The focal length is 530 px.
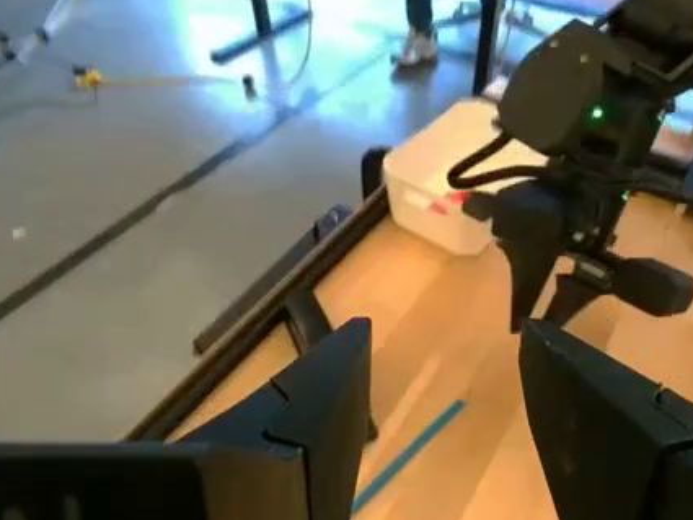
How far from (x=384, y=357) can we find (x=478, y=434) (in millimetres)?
114

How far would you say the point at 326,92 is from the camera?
8.564ft

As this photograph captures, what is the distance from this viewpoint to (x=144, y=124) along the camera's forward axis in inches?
97.49

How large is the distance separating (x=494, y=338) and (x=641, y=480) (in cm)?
47.6

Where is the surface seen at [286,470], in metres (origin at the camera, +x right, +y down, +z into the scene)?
(-0.006, 0.022, 0.055)

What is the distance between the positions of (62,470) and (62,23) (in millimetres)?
3900

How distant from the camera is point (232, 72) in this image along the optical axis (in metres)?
2.783

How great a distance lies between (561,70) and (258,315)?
1.163ft

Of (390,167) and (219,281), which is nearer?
(390,167)

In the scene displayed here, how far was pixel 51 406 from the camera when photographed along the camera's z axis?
150.0 cm

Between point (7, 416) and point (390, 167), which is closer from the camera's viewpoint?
point (390, 167)

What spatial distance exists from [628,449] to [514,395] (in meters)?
0.439

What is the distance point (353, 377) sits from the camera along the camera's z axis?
81 millimetres

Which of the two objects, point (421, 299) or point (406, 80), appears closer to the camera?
point (421, 299)

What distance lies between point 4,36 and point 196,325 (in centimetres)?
237.5

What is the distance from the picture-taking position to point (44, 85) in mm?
2758

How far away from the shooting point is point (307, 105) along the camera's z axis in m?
2.533

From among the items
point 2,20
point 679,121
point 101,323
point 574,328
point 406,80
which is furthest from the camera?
point 2,20

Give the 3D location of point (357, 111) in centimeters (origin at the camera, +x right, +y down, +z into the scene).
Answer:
(5.9, -69.2, 246.2)

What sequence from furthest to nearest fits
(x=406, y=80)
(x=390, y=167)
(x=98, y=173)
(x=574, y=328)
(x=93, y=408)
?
(x=406, y=80)
(x=98, y=173)
(x=93, y=408)
(x=390, y=167)
(x=574, y=328)

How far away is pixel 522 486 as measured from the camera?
16.33 inches

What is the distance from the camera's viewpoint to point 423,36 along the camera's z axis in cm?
269.8

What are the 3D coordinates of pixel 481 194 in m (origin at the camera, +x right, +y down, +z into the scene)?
(0.112, -0.054, 0.427)
